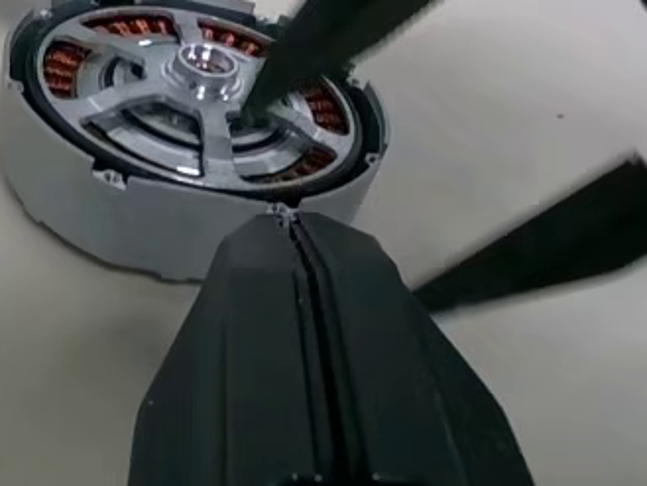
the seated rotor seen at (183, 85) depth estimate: 17.6cm
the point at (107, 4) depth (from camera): 19.2cm
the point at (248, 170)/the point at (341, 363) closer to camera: the point at (341, 363)
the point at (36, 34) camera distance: 17.4cm
